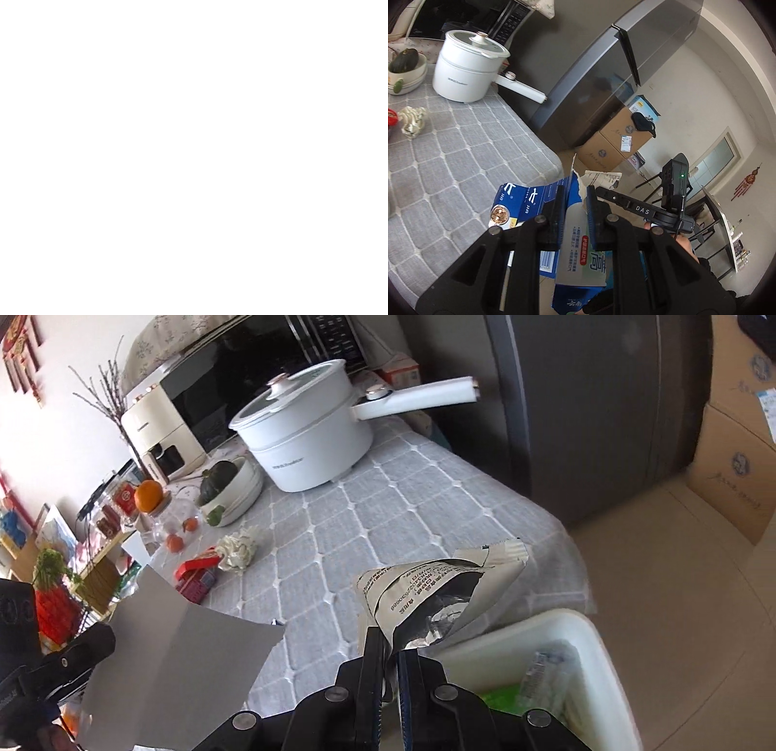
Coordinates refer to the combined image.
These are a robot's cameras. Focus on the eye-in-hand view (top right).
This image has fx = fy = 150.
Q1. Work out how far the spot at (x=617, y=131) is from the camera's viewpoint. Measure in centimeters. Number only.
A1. 113.4

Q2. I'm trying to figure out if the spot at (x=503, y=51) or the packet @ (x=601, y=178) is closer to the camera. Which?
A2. packet @ (x=601, y=178)

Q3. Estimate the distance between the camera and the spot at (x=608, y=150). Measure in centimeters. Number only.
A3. 120.1

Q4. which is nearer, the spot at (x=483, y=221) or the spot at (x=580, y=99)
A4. spot at (x=483, y=221)

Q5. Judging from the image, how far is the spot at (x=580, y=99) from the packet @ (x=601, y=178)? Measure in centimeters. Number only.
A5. 49.0

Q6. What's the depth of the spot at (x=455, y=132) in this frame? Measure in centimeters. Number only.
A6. 27.3

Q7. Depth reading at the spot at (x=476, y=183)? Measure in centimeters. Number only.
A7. 24.6

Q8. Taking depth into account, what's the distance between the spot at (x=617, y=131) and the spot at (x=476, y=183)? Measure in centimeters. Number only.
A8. 105.5

